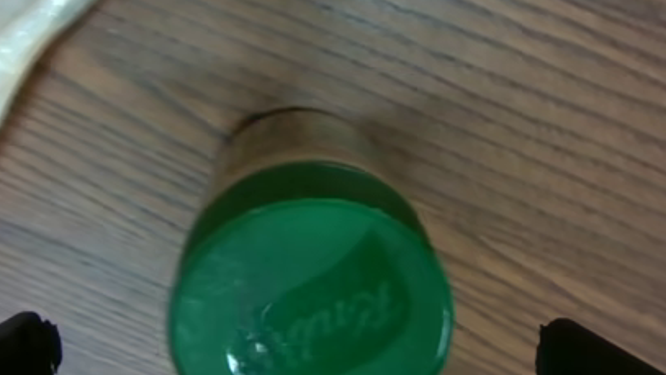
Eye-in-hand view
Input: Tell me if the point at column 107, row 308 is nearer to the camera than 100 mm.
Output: Nope.
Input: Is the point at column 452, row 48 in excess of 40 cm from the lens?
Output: Nope.
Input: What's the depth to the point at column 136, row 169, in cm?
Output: 19.1 cm.
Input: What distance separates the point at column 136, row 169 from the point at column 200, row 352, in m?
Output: 0.093 m.
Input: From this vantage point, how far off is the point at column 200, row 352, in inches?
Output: 4.7 in.
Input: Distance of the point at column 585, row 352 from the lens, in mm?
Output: 85 mm.
